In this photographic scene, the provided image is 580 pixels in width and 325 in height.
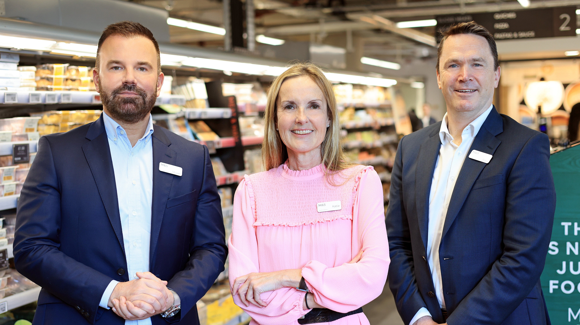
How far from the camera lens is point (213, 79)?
497 cm

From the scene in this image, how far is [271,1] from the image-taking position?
10281 millimetres

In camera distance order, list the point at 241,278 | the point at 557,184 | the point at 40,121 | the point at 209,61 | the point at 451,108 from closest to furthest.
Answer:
1. the point at 241,278
2. the point at 451,108
3. the point at 557,184
4. the point at 40,121
5. the point at 209,61

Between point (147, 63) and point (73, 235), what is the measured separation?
2.41ft

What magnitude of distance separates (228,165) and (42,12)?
2108mm

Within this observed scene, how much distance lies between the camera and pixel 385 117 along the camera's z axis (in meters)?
8.51

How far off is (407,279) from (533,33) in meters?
5.46

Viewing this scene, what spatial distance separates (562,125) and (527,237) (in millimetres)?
8638

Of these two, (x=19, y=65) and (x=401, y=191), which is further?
(x=19, y=65)

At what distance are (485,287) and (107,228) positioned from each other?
147cm

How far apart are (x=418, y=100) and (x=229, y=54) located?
17502mm

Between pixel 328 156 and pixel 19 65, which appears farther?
pixel 19 65

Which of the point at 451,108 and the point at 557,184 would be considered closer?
the point at 451,108

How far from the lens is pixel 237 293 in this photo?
5.78ft

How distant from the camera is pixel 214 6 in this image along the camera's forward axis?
11.3m

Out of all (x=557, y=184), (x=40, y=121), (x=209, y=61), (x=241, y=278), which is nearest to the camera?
(x=241, y=278)

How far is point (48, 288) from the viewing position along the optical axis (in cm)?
181

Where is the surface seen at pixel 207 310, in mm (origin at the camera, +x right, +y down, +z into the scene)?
(-686, 1227, 4045)

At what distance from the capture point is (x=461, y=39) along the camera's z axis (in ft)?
6.80

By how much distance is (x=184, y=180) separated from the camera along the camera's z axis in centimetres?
206

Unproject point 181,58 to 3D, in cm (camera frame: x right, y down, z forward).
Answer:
(-82, -79, 375)

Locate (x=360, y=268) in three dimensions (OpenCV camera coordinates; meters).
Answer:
(0.25, 0.37, 1.68)

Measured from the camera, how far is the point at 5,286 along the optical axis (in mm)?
2742
